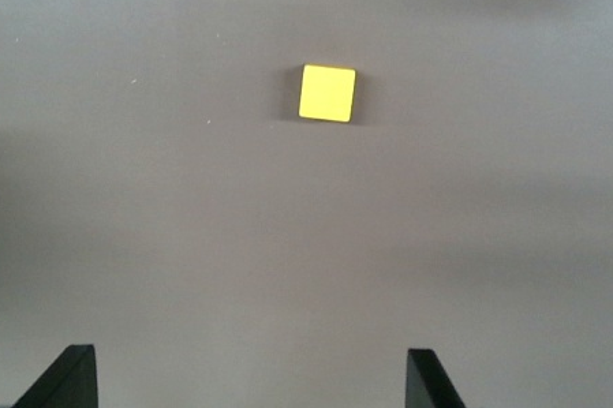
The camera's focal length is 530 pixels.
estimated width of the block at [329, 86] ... 5.1 centimeters
